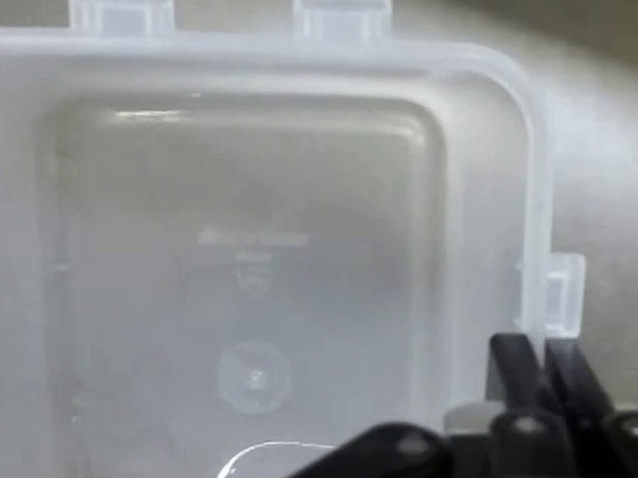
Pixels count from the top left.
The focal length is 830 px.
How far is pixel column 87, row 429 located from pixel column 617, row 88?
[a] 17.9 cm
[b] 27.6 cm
[a] 17.9 cm
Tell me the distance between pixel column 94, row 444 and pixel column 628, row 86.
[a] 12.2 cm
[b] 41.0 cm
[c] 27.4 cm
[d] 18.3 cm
[d] 18.3 cm
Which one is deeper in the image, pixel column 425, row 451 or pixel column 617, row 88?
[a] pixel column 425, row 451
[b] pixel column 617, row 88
[b] pixel column 617, row 88
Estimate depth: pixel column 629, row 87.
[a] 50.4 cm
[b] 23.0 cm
[b] 23.0 cm
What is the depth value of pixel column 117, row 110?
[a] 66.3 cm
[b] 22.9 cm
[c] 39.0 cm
[b] 22.9 cm
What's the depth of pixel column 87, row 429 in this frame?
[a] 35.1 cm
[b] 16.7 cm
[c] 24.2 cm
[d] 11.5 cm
[c] 24.2 cm
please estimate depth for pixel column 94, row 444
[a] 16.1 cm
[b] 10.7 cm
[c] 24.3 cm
[c] 24.3 cm
